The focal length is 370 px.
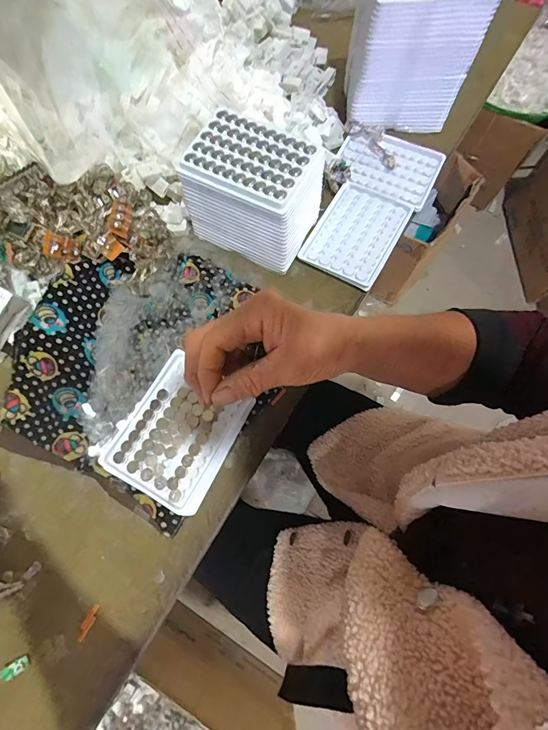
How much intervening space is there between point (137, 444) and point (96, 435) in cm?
6.3

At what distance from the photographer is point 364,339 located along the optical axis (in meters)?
0.27

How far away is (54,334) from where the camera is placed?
38.9 cm

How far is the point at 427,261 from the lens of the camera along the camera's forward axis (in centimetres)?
101.2

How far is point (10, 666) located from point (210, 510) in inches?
8.21

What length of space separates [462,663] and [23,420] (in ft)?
1.39

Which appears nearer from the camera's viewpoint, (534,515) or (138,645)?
(534,515)

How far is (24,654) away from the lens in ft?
1.09

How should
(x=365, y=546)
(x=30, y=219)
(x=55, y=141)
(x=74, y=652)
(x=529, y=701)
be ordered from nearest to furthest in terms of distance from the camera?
(x=529, y=701) < (x=365, y=546) < (x=74, y=652) < (x=30, y=219) < (x=55, y=141)

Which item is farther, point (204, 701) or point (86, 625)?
point (204, 701)

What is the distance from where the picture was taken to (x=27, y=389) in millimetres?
393

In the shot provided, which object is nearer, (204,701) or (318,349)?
(318,349)

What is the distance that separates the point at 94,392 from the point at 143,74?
0.37m

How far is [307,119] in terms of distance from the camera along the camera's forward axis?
1.648 ft

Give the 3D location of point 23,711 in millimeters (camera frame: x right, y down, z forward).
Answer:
(-216, 298, 323)

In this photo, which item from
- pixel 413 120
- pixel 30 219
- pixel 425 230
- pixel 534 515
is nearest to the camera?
pixel 534 515

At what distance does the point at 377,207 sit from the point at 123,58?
1.111 ft

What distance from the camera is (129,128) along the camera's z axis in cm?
44.7

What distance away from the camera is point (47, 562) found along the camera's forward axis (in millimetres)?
361

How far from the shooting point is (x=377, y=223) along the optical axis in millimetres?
461

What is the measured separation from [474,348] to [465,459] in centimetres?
10.4

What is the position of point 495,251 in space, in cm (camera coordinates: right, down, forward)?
(72.4, -37.0, 122.6)

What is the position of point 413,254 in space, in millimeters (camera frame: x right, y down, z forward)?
(360, -283, 963)
